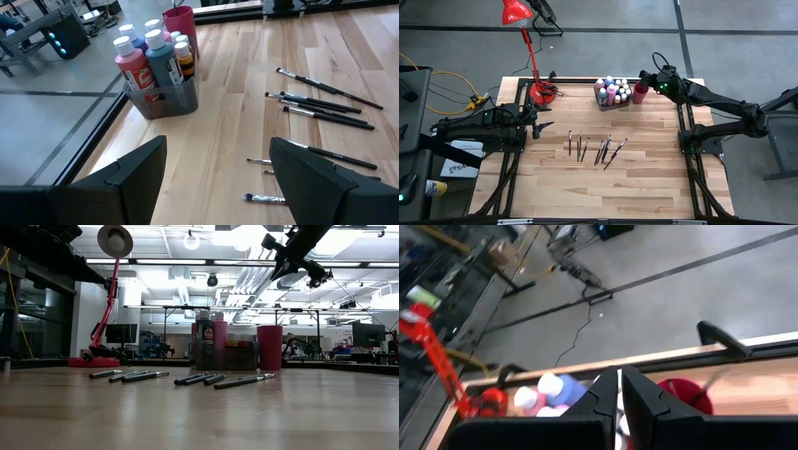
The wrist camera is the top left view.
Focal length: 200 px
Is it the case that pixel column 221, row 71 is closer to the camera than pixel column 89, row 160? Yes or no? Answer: no
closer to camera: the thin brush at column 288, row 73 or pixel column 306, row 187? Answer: pixel column 306, row 187
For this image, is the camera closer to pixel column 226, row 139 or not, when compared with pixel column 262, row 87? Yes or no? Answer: yes
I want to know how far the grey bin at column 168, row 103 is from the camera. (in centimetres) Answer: 39.1 cm
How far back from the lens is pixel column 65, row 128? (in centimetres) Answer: 187.3 cm
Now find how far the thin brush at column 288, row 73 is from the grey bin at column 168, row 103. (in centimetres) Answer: 26.6 cm
